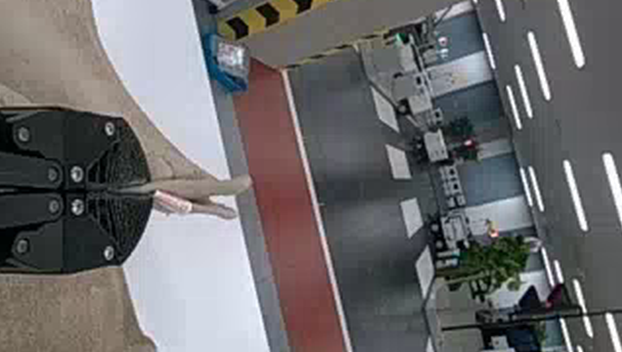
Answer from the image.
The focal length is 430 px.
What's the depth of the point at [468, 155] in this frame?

Approximately 13.707 metres

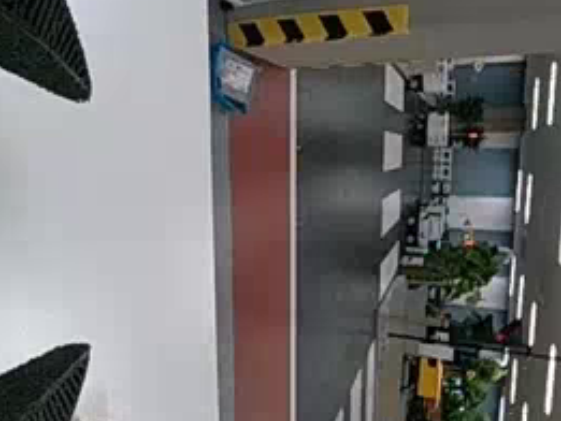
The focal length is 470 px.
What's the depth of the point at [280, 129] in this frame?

Approximately 3.010 metres

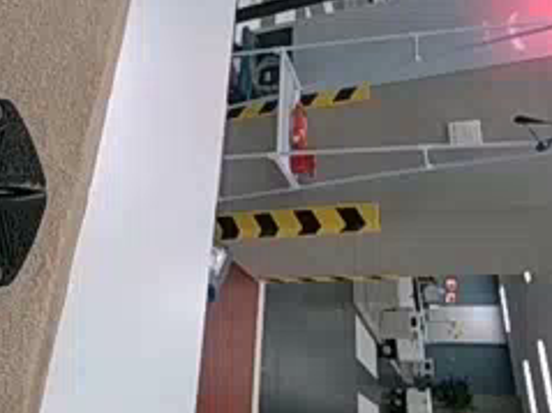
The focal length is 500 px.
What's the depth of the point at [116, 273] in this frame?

Approximately 0.328 metres

